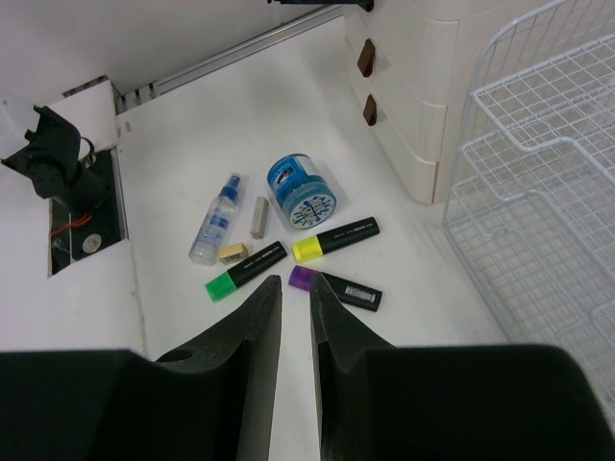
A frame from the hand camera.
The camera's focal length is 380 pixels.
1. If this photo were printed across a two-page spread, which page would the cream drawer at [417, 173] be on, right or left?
Right
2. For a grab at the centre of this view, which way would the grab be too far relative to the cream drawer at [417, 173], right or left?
Left
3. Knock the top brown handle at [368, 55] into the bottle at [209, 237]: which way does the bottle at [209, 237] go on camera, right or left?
Left
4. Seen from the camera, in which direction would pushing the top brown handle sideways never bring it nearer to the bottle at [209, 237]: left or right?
Right
